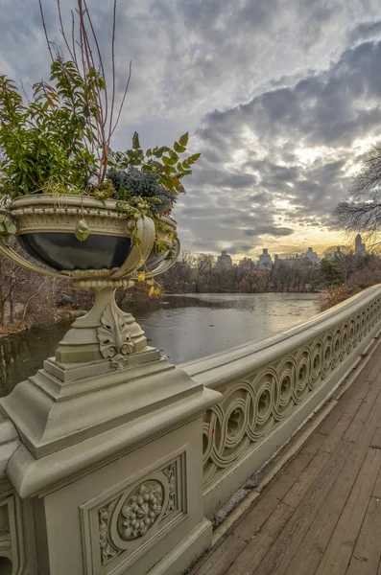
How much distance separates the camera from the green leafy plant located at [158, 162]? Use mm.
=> It's 1677 mm away.
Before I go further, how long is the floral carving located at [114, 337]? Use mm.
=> 335 mm, roughly.
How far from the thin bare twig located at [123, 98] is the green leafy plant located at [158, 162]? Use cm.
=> 43 cm or so.
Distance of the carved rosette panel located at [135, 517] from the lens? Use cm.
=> The camera is 155 cm from the carved rosette panel located at [135, 517].
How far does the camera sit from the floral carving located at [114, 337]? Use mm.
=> Roughly 1630 mm.
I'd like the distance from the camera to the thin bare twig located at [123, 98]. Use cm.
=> It's about 174 cm away.
